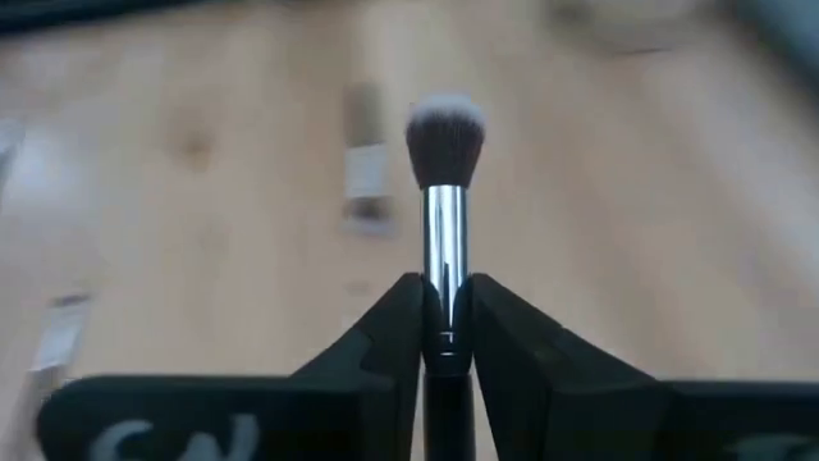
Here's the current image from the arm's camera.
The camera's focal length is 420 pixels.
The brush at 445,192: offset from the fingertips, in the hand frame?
left: 1 mm / up: 29 mm / forward: 2 mm
